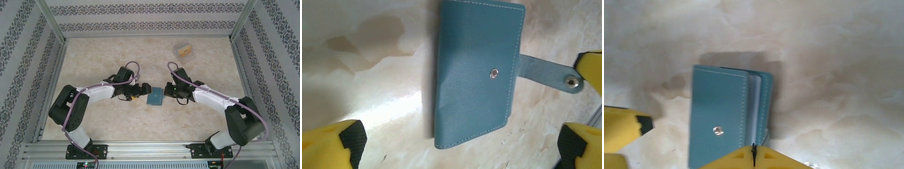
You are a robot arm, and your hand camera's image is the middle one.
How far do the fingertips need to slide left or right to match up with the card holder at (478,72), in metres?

The off-center distance of the card holder at (478,72) from the gripper centerline is 0.012 meters right.

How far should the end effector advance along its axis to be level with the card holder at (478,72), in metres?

Measured along the approach axis, the fingertips are short of the card holder at (478,72) by 0.053 meters.

